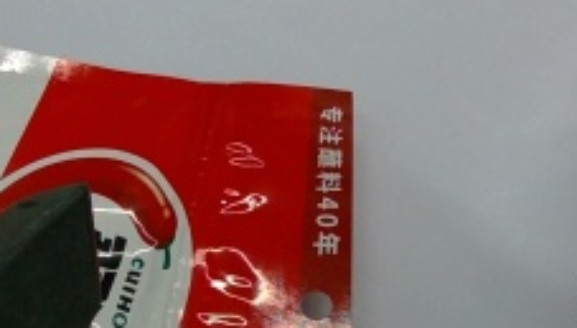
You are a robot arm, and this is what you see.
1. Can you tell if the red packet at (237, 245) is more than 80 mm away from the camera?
yes
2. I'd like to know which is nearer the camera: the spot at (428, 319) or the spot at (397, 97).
the spot at (428, 319)
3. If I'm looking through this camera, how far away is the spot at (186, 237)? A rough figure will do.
153 mm
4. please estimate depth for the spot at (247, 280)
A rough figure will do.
146 mm
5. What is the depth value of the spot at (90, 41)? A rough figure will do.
199 mm
